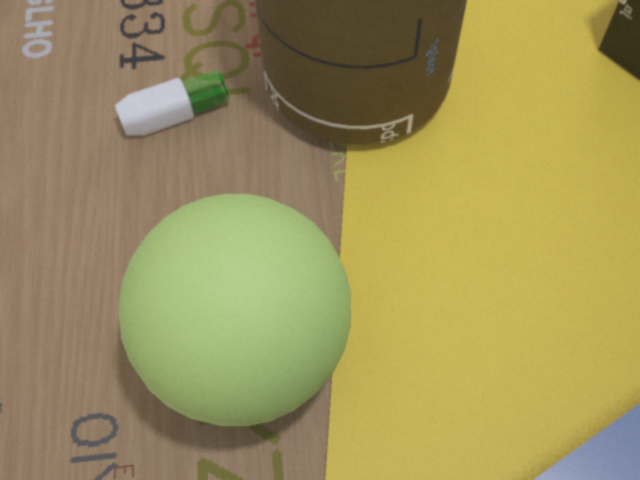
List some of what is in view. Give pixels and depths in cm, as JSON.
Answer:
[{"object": "plug", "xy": [171, 103], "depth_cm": 29.0}]

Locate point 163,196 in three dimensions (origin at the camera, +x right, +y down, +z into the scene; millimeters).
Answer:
(-57, -16, 286)

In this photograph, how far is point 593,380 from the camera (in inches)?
9.81

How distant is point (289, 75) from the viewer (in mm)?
267

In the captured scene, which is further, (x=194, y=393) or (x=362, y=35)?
(x=362, y=35)

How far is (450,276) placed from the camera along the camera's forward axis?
0.267 meters

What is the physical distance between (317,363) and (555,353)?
89mm

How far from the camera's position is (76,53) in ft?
1.049

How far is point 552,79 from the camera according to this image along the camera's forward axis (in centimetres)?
30.7

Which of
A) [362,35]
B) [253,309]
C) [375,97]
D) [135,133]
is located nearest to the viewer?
[253,309]

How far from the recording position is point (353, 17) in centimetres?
23.1

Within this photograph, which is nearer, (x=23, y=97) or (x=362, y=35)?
(x=362, y=35)

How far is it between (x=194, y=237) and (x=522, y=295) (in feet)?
0.389

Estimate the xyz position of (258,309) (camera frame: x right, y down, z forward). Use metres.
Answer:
(-0.015, 0.017, 0.196)

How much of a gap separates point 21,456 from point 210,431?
58mm

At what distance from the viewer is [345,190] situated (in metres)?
0.284

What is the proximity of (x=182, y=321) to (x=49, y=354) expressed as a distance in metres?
0.084

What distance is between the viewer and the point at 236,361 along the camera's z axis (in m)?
0.197
